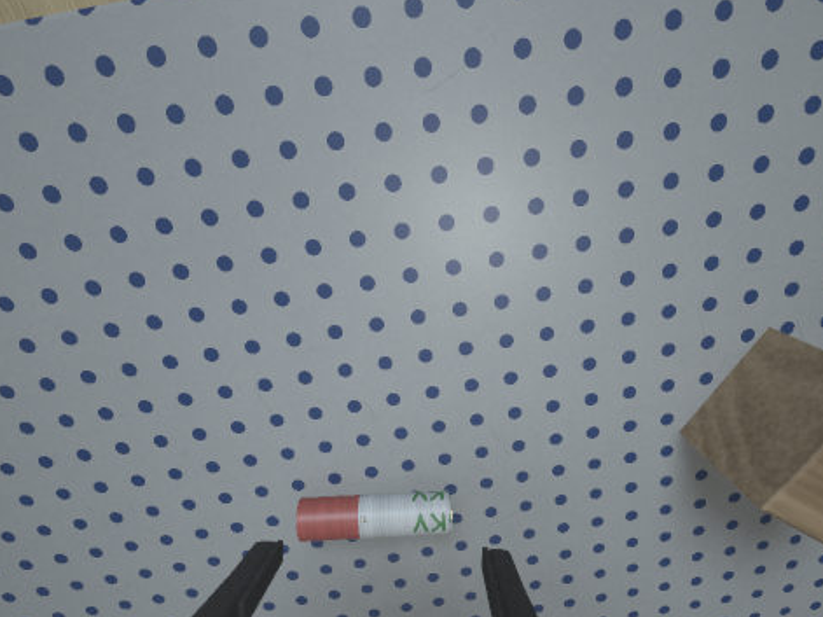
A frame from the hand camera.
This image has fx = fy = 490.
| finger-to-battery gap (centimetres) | 6.6 |
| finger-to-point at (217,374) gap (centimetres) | 10.3 |
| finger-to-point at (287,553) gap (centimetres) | 11.0 |
